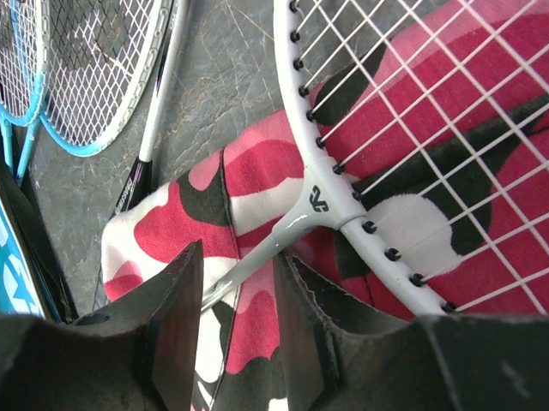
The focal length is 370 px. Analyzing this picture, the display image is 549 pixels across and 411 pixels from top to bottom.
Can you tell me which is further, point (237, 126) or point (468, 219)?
point (237, 126)

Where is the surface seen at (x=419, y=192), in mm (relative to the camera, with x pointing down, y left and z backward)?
(-3, -36, -97)

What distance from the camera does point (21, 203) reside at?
36.7cm

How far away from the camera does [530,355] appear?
0.034m

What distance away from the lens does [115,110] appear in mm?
223

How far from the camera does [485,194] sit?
0.088 metres

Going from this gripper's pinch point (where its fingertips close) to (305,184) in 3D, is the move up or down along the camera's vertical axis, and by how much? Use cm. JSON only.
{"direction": "up", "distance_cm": 2.4}

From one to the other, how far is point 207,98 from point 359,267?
0.110m

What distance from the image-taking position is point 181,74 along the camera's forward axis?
18.1cm

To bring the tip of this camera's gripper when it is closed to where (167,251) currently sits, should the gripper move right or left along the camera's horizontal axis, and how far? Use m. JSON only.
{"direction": "left", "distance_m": 0.036}

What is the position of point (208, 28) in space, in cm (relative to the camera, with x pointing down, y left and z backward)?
(-7.9, 2.9, -16.3)

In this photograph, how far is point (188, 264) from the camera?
111 mm

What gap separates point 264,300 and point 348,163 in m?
0.061

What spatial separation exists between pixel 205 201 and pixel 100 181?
151mm

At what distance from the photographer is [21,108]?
0.305 meters

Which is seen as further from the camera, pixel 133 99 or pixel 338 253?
pixel 133 99

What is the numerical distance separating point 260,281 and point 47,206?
316 mm

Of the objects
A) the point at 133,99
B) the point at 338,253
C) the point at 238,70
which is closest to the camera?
the point at 338,253

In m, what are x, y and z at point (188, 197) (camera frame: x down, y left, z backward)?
(-0.004, 0.038, -0.161)

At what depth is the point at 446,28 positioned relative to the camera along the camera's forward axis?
0.094 metres

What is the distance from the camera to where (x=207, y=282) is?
157mm

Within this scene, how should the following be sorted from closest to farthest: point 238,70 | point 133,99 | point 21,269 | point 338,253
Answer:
1. point 338,253
2. point 238,70
3. point 133,99
4. point 21,269

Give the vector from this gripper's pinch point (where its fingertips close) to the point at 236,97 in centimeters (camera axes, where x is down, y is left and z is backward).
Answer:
(-6.5, 0.2, -1.2)

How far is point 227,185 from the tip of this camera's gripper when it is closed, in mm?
26

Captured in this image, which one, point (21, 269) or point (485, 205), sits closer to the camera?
point (485, 205)

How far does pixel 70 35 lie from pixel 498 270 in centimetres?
27.6
